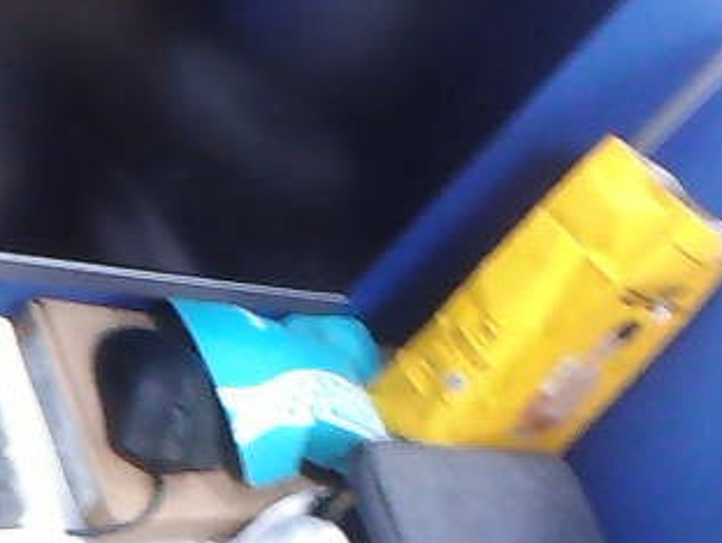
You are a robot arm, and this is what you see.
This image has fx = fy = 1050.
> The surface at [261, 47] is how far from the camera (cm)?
41.5 cm
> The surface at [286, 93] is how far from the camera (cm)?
44.4 cm
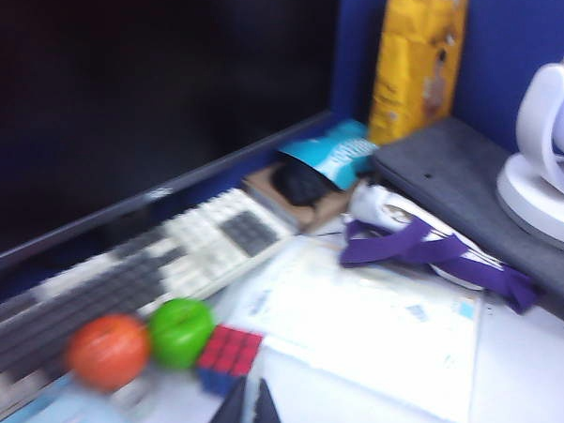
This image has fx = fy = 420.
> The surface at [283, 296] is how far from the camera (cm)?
58.4 cm
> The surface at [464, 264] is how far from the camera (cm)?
58.4 cm
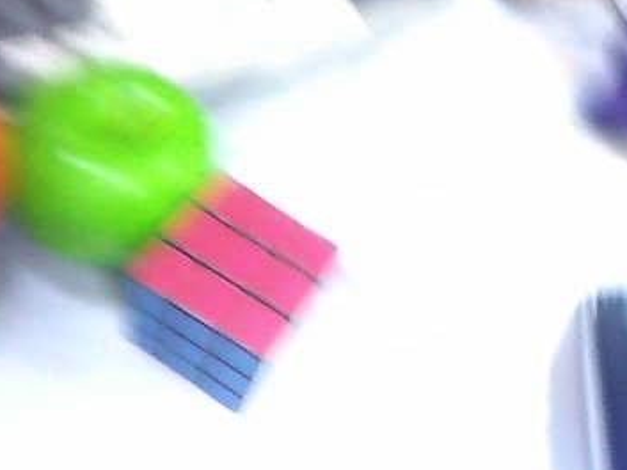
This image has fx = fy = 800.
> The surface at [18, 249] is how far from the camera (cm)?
34.6 cm
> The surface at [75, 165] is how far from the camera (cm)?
29.6 cm
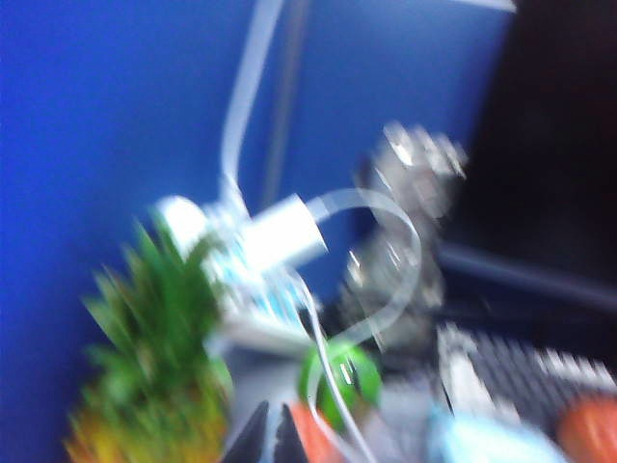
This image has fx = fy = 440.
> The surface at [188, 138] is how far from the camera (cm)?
36.3 cm
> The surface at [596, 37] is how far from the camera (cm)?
38.5 cm
